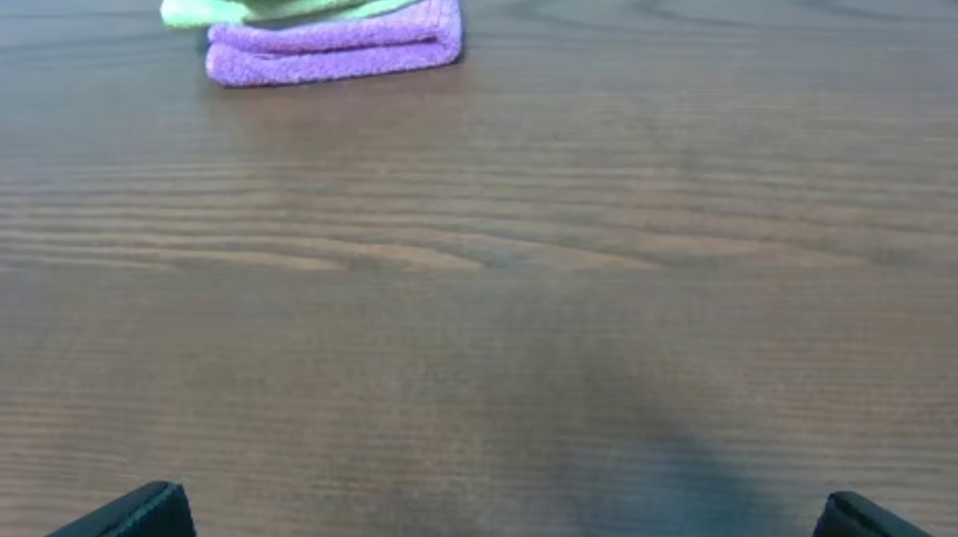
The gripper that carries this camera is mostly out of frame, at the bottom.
What translation, sideways and vertical only, points the jaws at the purple cloth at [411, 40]?
Answer:
Left 52 millimetres, up 25 millimetres
how much further forward from the jaw tips to the purple cloth
Answer:
357 millimetres
